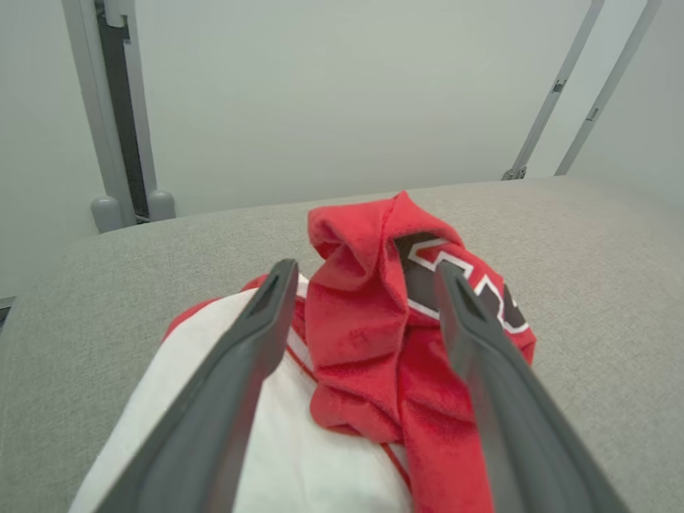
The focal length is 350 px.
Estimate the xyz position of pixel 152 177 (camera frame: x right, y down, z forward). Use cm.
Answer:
(-31.3, -13.1, 59.5)

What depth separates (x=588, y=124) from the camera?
0.98m

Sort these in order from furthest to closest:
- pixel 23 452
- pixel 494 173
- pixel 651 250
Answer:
pixel 494 173, pixel 651 250, pixel 23 452

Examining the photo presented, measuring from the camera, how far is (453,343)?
3.31 inches

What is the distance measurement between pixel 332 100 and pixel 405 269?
0.60 meters

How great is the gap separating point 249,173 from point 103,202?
239 mm

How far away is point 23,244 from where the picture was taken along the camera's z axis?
554mm

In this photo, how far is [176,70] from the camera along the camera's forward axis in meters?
0.51

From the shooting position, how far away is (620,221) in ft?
1.72

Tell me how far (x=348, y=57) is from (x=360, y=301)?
1.995ft

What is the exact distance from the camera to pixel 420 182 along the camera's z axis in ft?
3.10

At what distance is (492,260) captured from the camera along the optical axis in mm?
370

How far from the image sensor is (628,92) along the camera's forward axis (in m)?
0.86

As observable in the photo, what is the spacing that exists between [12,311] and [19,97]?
0.32 meters

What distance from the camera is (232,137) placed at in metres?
0.62

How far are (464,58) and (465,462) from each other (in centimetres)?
83.2

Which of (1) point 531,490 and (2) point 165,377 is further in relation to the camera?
(2) point 165,377

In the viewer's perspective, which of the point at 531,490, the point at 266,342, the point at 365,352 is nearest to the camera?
the point at 531,490

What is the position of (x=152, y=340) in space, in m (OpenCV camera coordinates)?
(-0.131, 0.058, 0.249)

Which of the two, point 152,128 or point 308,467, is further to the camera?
point 152,128

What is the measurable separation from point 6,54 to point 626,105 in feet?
4.19

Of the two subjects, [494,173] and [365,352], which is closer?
[365,352]

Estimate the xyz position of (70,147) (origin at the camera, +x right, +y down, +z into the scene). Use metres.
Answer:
(-0.384, -0.155, 0.508)
